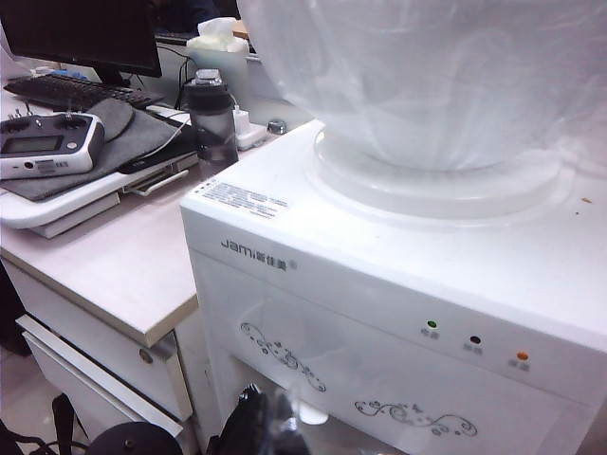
1. Which one is more distant from the lens: pixel [14, 235] or pixel [185, 81]? Answer in a sentence.
Between pixel [14, 235] and pixel [185, 81], the greater distance from the camera belongs to pixel [185, 81].
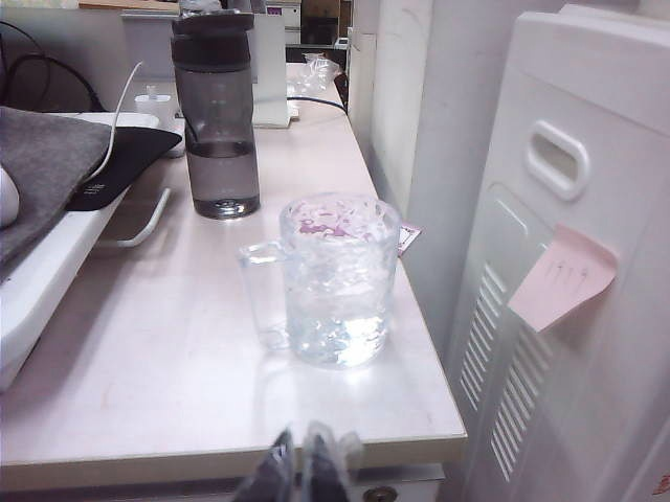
2. Which one is more distant from the lens: pixel [318, 81] or pixel [127, 385]? Answer in a sentence.
Between pixel [318, 81] and pixel [127, 385], the greater distance from the camera belongs to pixel [318, 81].
